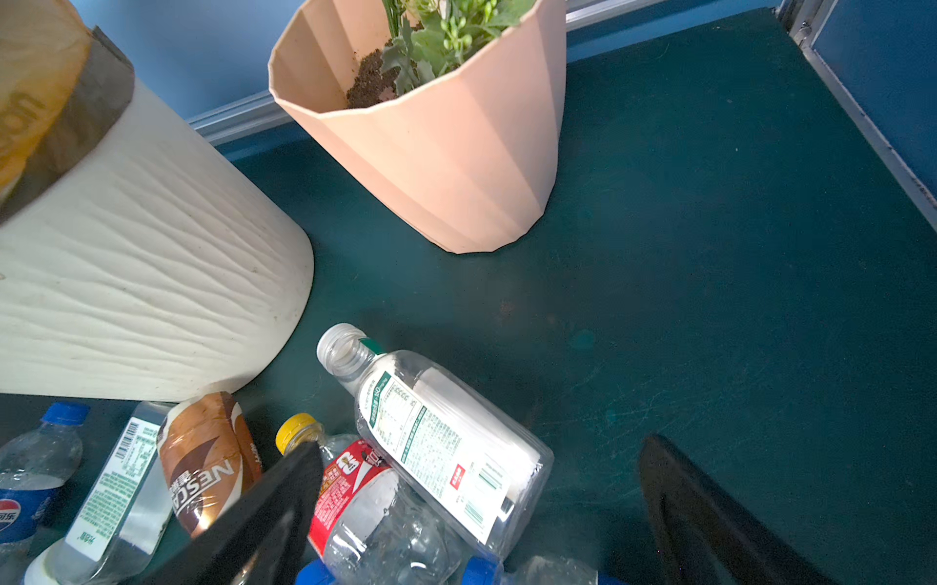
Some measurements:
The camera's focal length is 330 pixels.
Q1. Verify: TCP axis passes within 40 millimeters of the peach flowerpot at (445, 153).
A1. no

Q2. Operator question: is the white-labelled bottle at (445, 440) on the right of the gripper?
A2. no

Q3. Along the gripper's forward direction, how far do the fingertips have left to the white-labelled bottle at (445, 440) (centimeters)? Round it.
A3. 7 centimeters

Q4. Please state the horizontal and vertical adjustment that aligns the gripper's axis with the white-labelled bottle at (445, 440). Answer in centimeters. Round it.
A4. 1 centimeter left, 9 centimeters down

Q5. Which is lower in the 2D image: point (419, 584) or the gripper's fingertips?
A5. point (419, 584)

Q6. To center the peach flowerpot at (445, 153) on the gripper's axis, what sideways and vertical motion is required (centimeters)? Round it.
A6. 1 centimeter left, 6 centimeters up

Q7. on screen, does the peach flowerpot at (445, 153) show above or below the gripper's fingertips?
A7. above

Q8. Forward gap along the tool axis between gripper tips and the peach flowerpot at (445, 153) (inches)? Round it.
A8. 5 inches

